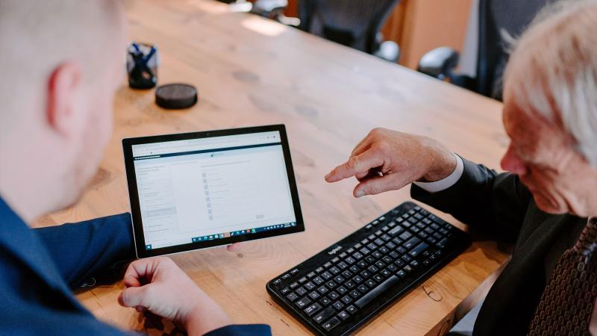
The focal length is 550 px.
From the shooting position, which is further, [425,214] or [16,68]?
[425,214]

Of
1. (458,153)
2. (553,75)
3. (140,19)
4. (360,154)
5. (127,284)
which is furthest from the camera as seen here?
(140,19)

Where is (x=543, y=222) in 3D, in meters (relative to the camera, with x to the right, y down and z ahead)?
(0.46, 0.10, 1.02)

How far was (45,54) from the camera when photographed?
521 mm

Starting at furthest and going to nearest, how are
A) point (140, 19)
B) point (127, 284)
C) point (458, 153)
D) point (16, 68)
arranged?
point (140, 19), point (458, 153), point (127, 284), point (16, 68)

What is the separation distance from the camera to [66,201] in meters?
0.62

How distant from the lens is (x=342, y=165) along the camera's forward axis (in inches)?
39.4

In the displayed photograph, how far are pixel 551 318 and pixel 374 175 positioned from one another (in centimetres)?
40

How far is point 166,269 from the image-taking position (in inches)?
34.4

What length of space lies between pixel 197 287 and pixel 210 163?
224mm

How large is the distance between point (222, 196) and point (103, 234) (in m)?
0.21

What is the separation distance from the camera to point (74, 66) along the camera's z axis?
539 mm

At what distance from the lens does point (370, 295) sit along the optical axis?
0.90m

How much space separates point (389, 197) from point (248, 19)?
1.23m

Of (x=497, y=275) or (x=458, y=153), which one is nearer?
(x=497, y=275)

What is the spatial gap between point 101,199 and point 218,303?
15.1 inches

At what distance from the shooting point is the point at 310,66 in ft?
5.91

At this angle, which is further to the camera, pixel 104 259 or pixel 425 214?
pixel 425 214

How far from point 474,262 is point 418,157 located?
224 mm

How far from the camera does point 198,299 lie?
2.72 feet

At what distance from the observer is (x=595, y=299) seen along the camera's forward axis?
871mm

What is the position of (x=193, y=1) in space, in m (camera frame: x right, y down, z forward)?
(-0.44, -0.70, 2.32)

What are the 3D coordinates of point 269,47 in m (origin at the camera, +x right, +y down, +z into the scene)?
(-0.10, -0.42, 1.92)
